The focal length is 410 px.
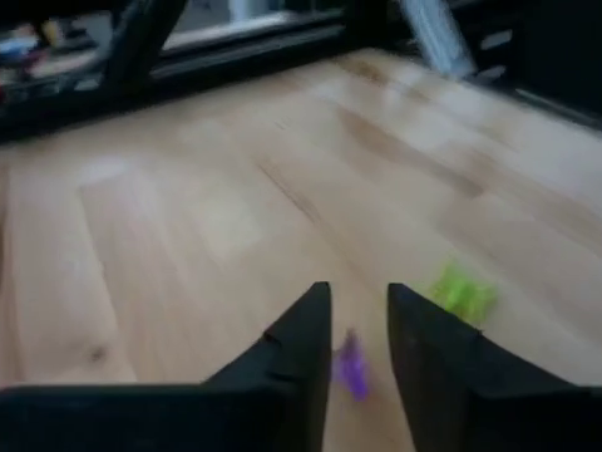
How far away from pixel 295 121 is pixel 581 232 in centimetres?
18.2

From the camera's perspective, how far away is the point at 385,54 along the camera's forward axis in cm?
36.9

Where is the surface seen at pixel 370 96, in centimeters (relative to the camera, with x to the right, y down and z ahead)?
(5.2, -9.7, 30.1)

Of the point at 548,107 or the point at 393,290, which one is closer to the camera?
the point at 393,290

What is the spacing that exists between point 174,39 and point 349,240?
299 millimetres

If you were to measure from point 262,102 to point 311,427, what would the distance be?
277 millimetres

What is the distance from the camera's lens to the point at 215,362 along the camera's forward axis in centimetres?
14.1

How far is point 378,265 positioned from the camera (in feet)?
0.553

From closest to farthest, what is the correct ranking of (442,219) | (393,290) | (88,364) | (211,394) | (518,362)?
(211,394), (518,362), (393,290), (88,364), (442,219)

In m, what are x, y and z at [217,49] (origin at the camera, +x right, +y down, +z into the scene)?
(-0.072, -0.153, 0.358)

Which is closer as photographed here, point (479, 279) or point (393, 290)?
point (393, 290)

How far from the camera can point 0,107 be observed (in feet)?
0.902

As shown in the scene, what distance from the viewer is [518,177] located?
20.8 cm

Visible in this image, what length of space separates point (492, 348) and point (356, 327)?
8.1cm

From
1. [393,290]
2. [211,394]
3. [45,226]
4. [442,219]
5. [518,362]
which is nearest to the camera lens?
[211,394]

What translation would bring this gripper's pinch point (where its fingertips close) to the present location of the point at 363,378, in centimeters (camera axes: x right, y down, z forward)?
(0.4, 2.9, 2.0)

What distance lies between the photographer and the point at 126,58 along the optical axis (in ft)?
0.955

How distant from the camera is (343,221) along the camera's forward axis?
192mm

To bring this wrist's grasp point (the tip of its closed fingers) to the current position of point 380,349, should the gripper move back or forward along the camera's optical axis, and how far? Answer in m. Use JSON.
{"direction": "forward", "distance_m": 0.029}

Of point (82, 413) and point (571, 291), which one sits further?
point (571, 291)

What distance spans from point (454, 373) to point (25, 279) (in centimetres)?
18.5

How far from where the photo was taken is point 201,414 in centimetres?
3.5

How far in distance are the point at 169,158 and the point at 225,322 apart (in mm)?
135

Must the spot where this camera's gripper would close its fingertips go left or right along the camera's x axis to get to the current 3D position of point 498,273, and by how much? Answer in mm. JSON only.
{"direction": "right", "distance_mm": 64}

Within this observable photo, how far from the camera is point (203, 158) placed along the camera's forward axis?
0.248m

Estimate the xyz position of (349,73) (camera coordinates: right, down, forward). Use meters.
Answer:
(0.041, -0.128, 0.341)

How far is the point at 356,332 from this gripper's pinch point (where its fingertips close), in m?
0.040
